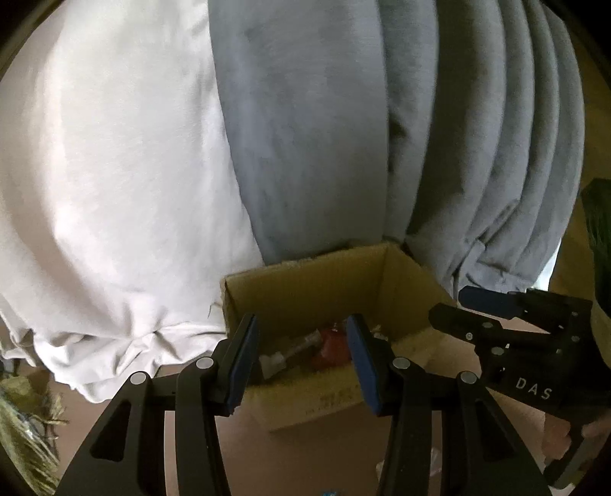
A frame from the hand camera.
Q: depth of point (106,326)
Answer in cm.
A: 25.3 centimeters
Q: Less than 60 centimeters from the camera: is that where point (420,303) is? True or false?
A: true
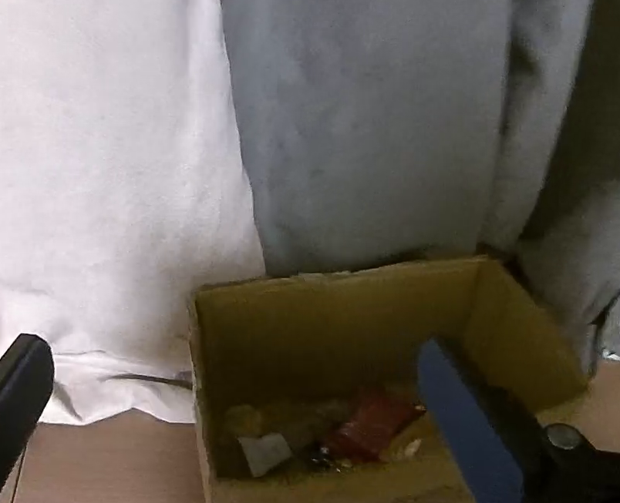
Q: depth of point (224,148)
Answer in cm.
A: 25.6 centimeters
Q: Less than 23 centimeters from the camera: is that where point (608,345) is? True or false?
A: false
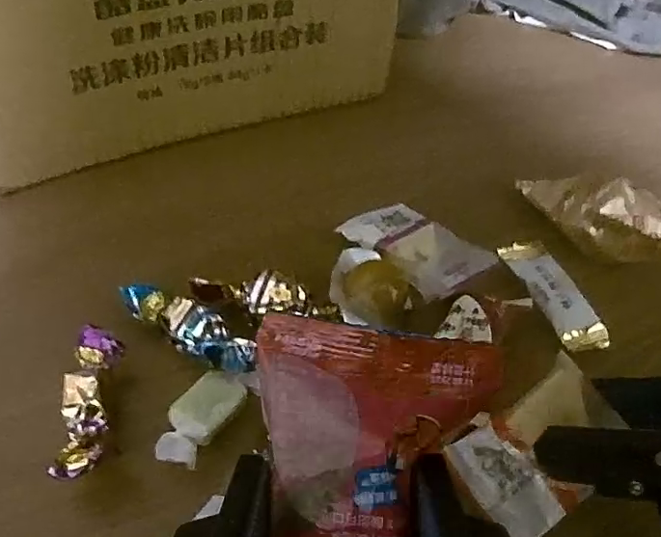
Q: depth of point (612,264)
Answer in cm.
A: 25.9 centimeters
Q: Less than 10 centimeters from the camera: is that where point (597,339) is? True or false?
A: false
